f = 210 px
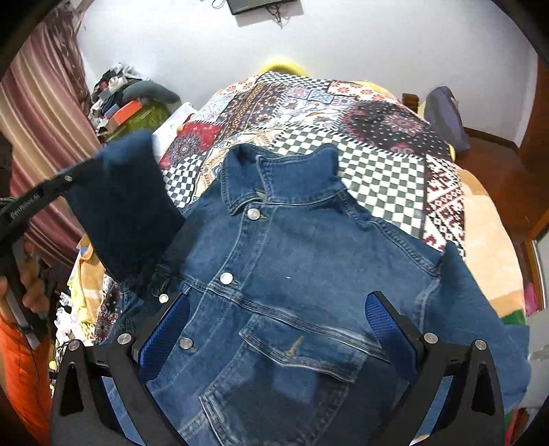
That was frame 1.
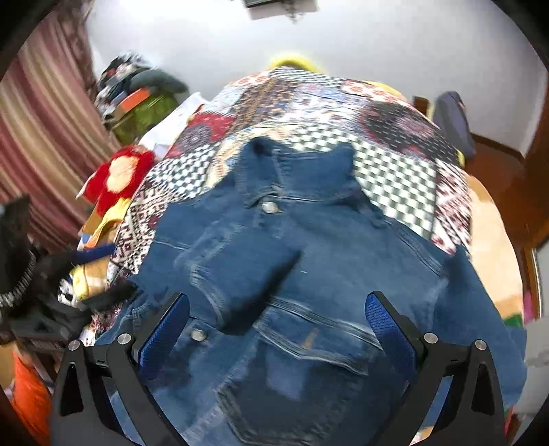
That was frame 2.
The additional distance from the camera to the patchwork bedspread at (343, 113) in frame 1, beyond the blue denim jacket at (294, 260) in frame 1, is 14.1 cm.
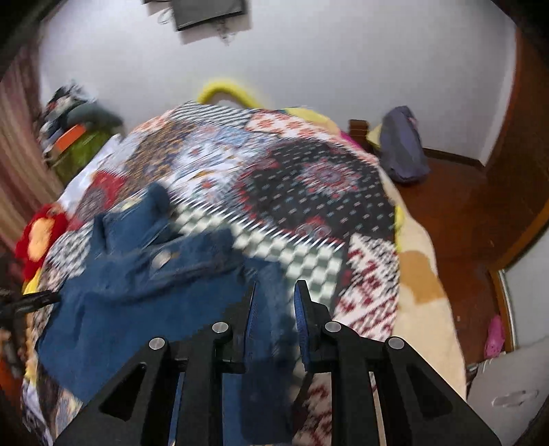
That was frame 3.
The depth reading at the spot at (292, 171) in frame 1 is 30.0 cm.
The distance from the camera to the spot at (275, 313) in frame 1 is 22.8 cm.
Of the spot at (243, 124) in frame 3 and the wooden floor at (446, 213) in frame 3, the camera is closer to the spot at (243, 124) in frame 3.
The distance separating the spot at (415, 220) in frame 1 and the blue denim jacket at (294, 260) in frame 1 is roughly 17.9 cm.
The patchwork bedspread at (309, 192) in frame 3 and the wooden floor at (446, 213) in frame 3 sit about 114.8 cm from each other.
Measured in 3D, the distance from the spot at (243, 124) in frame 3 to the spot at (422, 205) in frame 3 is 105.6 cm.
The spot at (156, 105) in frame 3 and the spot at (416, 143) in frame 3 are 171.0 cm apart.
